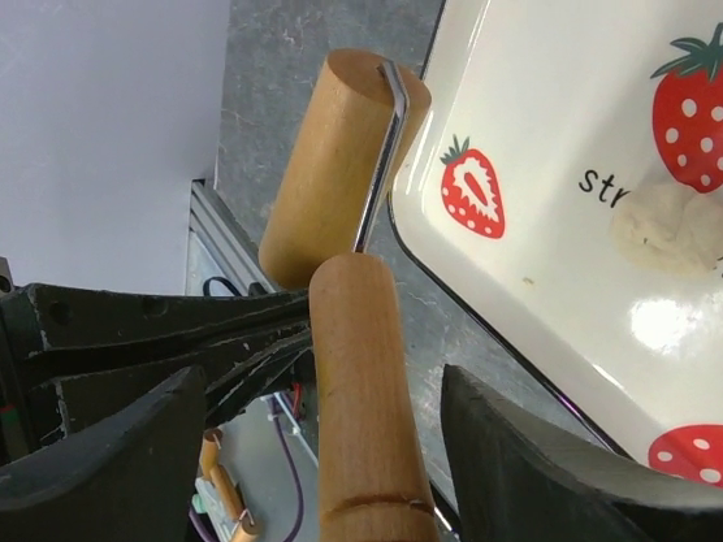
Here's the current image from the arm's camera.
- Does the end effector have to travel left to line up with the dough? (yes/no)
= no
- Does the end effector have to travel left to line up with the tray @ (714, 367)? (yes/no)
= no
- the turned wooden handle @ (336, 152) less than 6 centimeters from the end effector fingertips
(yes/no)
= no
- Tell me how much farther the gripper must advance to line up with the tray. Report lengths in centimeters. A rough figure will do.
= 6
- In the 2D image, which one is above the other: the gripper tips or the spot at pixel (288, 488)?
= the gripper tips
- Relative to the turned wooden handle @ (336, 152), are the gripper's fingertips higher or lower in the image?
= lower
